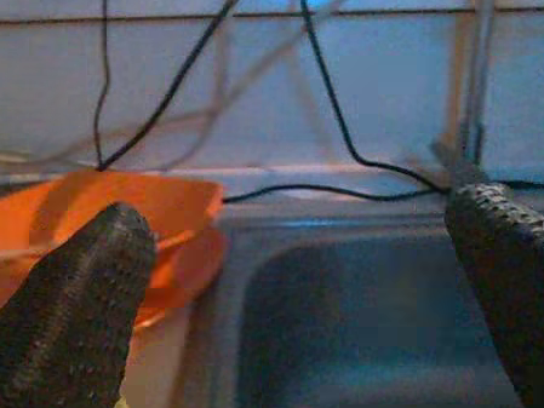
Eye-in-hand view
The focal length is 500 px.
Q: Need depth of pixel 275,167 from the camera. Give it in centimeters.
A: Somewhere near 51 cm.
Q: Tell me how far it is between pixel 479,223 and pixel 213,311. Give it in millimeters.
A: Roughly 260 mm in a straight line.
